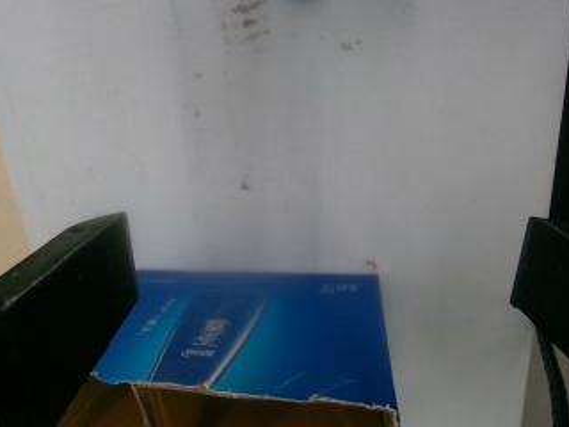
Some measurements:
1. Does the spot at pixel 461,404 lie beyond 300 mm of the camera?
Yes.
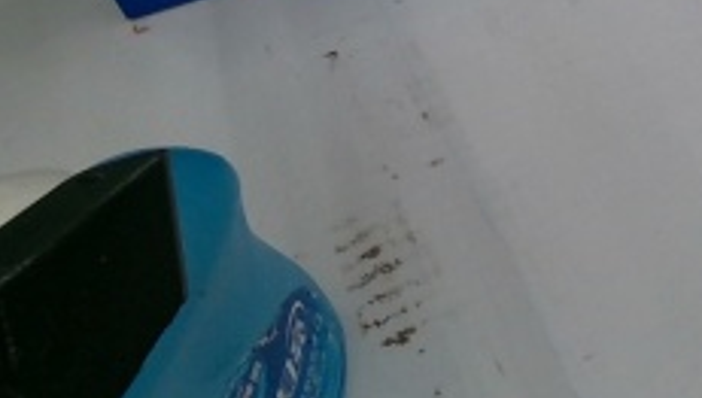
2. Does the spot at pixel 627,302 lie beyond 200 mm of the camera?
Yes.
